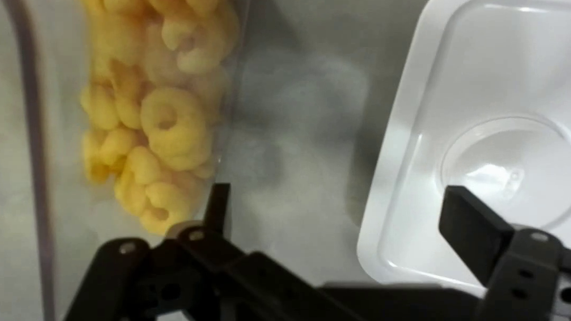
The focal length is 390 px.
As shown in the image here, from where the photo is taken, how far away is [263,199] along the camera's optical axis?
0.250 meters

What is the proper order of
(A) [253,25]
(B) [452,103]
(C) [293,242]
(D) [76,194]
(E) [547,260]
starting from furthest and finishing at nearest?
(D) [76,194]
(C) [293,242]
(A) [253,25]
(B) [452,103]
(E) [547,260]

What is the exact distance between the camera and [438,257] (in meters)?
0.201

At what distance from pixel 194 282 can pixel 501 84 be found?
0.461 feet

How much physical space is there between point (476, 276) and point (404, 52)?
0.358 feet

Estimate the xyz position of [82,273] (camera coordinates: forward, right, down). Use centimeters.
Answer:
(32.6, -17.4, 9.7)

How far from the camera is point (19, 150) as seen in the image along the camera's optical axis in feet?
0.929

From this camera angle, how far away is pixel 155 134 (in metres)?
0.183

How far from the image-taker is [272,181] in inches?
9.54

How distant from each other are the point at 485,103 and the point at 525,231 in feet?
0.207

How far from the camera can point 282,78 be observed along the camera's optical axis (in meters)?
0.212

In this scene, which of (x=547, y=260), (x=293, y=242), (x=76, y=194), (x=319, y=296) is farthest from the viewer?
(x=76, y=194)

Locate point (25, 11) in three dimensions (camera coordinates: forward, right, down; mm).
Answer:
(231, -160, -92)

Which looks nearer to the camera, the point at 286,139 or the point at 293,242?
the point at 286,139

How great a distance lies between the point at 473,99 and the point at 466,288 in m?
0.099

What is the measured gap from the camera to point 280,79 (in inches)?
8.38

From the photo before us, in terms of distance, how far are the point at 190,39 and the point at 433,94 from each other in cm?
10.9

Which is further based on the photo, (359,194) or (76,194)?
(76,194)

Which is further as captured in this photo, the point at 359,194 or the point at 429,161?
the point at 359,194

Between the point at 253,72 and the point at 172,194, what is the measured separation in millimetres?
80

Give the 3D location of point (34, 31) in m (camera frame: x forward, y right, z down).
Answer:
(0.236, -0.158, -0.081)

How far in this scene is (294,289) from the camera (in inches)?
3.40

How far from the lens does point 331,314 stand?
0.252 ft
